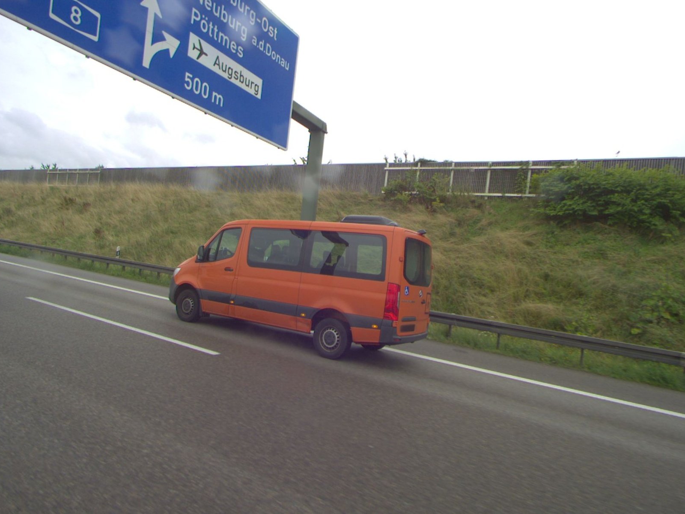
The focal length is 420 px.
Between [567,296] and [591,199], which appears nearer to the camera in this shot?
[567,296]

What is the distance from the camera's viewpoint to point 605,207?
18.2m

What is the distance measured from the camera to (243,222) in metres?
26.6

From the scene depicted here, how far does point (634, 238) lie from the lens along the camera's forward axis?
56.9ft

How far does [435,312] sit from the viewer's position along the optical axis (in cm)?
650

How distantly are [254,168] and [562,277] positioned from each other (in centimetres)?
2359

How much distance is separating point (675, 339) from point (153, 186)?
38.5 meters

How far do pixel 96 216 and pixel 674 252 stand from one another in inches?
1443

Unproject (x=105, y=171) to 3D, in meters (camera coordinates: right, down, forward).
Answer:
(-24.21, -8.37, 42.38)

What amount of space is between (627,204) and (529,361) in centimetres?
1112

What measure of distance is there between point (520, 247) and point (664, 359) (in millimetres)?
8612

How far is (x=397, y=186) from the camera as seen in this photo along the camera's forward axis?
2455 cm

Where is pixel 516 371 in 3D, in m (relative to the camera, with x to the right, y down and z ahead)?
(3.47, 2.20, 8.54)

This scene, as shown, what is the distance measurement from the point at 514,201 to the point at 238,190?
2002cm

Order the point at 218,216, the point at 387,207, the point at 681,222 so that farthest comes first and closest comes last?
the point at 218,216 > the point at 387,207 > the point at 681,222

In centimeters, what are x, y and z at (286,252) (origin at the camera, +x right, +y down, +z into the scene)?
(-112, -9, 837)

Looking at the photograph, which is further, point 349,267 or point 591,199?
point 591,199

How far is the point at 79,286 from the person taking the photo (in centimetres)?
1278

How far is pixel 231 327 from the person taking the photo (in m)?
9.07

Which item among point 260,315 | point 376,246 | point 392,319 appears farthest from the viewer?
point 260,315

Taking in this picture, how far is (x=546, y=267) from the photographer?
1635 cm

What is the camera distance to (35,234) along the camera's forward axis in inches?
1310

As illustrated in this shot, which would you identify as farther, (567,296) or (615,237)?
(615,237)
